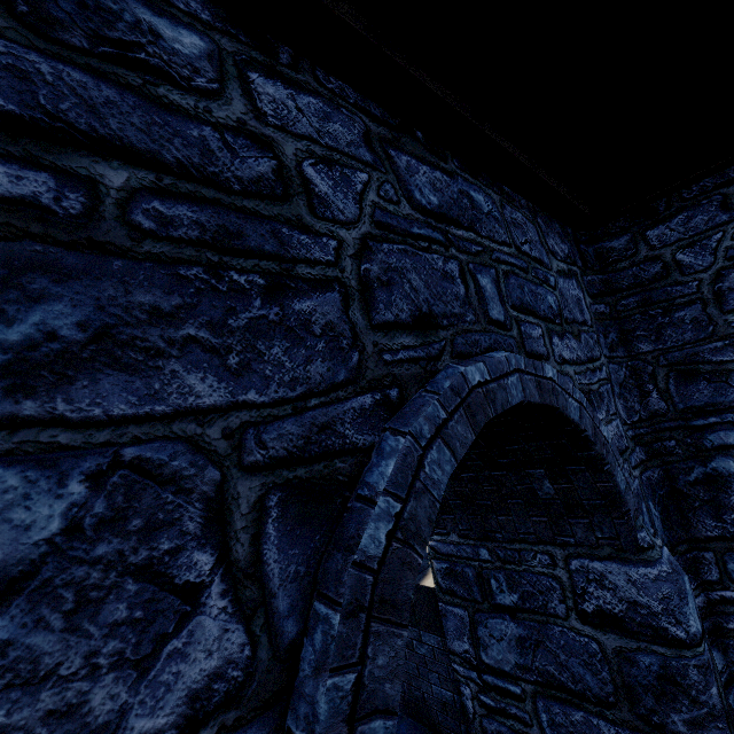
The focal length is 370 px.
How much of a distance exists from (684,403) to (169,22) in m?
5.00

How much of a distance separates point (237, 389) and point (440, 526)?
375 cm

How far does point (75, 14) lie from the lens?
3.36 feet

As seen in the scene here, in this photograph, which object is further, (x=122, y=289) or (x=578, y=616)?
(x=578, y=616)

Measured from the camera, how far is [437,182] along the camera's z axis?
7.35 ft

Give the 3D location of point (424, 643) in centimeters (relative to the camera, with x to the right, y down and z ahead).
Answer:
(70, 337, 446)

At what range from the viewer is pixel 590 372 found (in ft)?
11.0

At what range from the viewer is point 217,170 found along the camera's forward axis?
121 centimetres

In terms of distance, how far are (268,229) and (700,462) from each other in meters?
4.74

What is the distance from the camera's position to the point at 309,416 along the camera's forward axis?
1.21 meters

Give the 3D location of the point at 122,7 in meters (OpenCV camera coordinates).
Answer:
(-0.75, -1.10, 1.13)

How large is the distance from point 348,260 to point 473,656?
447 centimetres

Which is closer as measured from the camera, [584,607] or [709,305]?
[584,607]

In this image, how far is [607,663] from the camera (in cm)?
303

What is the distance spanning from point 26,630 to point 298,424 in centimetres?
71

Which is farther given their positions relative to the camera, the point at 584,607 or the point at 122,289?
the point at 584,607

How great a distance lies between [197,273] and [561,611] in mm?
3975

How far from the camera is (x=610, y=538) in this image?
2.96 metres

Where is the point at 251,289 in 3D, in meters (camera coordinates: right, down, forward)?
(-0.37, -0.25, 1.19)

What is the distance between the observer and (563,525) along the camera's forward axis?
3203 millimetres

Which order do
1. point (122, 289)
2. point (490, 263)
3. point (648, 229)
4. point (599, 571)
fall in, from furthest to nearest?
point (648, 229) > point (599, 571) > point (490, 263) > point (122, 289)

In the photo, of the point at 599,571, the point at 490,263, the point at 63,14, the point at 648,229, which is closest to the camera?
the point at 63,14

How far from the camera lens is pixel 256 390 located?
1110 millimetres
